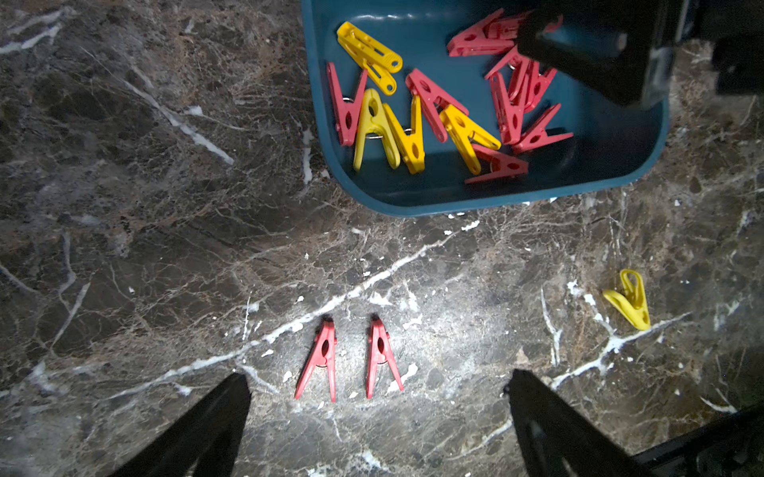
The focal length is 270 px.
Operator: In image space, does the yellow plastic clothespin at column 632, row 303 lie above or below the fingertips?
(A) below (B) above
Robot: B
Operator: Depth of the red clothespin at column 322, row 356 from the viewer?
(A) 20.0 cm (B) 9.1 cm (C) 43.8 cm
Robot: A
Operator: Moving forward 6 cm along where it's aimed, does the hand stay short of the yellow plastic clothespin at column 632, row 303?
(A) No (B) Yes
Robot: B
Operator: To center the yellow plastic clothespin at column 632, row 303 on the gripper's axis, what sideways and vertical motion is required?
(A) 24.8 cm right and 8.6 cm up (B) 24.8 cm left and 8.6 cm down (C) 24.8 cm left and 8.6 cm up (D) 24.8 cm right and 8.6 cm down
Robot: D
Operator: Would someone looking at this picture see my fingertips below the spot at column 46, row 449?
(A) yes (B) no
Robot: B
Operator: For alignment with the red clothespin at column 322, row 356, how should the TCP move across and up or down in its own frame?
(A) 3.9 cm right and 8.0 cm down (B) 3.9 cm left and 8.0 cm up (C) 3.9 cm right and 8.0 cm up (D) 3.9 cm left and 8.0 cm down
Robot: D
